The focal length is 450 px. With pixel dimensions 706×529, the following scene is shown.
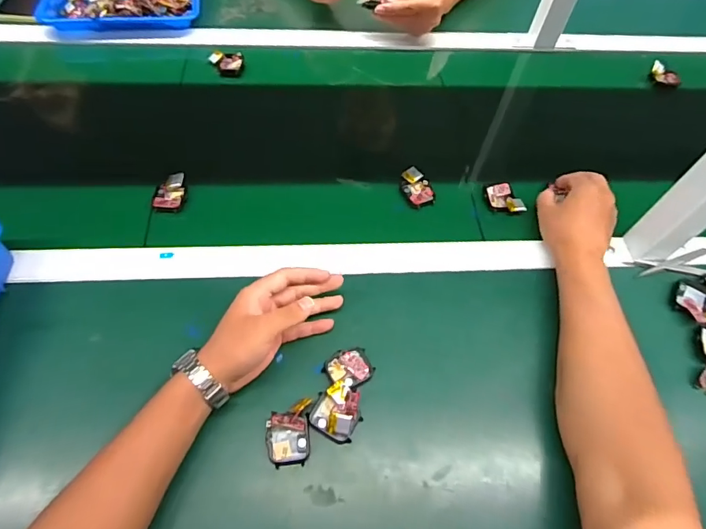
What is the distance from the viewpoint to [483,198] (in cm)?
58.2

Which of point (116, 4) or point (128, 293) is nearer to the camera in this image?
point (128, 293)

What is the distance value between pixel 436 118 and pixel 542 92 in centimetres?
33.5

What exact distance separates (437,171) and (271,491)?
3.077 feet

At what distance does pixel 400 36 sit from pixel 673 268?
55.2cm

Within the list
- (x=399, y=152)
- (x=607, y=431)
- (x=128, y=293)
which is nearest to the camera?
(x=607, y=431)

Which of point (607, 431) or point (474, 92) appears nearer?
point (607, 431)

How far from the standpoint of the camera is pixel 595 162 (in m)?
0.810

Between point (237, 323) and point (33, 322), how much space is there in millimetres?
220

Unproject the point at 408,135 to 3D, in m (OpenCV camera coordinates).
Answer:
(0.145, -0.339, 1.169)

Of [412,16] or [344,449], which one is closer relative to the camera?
[344,449]

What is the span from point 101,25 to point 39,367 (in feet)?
1.803

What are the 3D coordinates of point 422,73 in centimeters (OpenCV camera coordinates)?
(12.7, -35.1, 81.6)

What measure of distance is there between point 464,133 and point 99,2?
2.563 feet

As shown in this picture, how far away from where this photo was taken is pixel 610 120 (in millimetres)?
780

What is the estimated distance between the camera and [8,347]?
1.435ft

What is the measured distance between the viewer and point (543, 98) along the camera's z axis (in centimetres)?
81.5

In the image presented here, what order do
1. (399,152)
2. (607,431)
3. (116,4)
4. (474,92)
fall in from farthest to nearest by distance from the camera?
(399,152)
(474,92)
(116,4)
(607,431)

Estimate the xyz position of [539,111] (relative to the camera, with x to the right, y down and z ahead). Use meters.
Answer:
(0.346, -0.285, 0.827)

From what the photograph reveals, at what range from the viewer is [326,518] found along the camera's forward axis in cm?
39.1

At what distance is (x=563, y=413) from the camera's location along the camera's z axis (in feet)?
1.367

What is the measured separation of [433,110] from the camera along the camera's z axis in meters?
1.107

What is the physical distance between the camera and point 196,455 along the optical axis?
39.1cm
